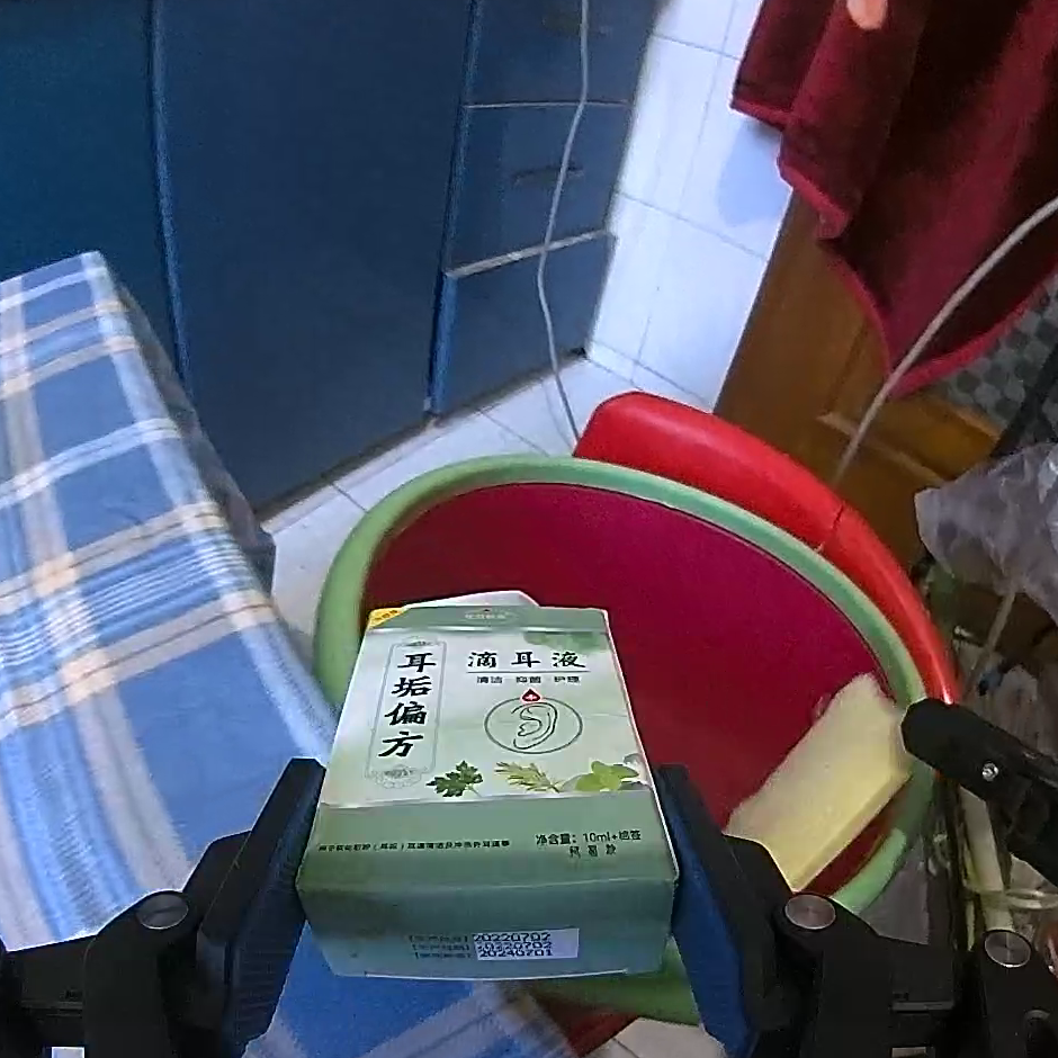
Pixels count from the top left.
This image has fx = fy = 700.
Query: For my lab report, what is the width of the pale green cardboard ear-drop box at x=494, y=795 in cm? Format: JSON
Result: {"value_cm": 5.3}
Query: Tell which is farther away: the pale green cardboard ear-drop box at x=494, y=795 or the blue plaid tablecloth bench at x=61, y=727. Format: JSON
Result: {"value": "blue plaid tablecloth bench"}
